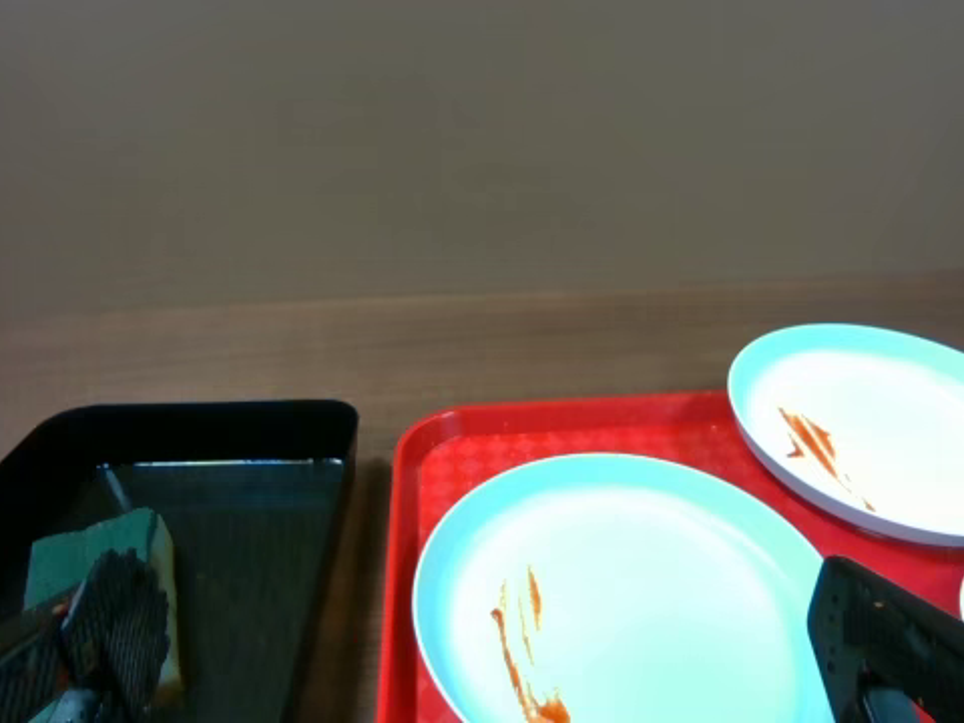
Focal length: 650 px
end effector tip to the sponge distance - 28 centimetres.
